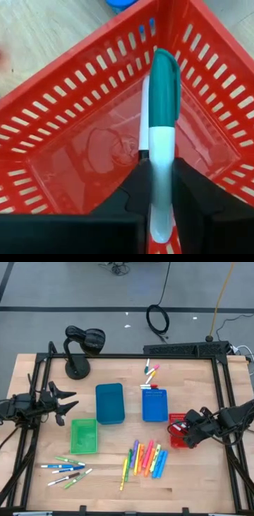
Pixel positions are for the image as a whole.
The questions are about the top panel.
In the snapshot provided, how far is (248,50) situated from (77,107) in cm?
12.6

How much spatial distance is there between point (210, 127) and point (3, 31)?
174 millimetres

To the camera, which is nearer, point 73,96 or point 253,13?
point 73,96

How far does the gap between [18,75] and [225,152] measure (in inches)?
6.30

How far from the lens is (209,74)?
130 millimetres

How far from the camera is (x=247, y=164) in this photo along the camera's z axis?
0.446ft

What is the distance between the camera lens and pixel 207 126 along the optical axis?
0.499ft

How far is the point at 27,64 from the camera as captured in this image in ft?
0.584

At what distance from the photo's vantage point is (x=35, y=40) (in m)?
0.180

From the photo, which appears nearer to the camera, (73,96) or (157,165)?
(157,165)

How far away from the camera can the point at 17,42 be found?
182 mm

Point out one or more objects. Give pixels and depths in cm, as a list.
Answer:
- red bin (50, 141): 16.3 cm
- green cap (161, 84): 9.7 cm

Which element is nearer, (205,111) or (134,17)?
(134,17)

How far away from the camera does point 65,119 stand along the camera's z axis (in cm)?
15.4

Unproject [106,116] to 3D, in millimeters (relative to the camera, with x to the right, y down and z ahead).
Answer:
(-14, -7, 162)

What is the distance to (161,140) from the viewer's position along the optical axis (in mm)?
96

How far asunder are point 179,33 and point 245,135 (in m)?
0.070

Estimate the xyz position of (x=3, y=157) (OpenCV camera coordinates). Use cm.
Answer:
(-7.6, 1.9, 14.4)
